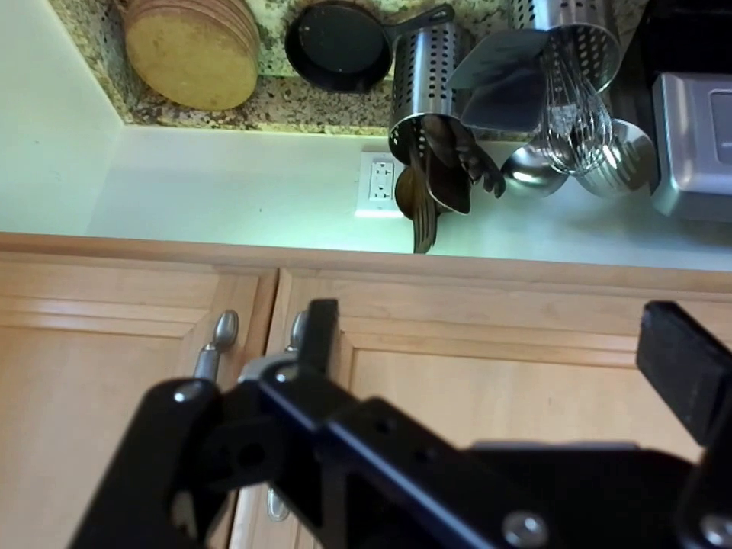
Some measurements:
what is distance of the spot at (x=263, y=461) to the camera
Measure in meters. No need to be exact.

approximately 0.12 meters

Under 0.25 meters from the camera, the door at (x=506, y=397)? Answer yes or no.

no

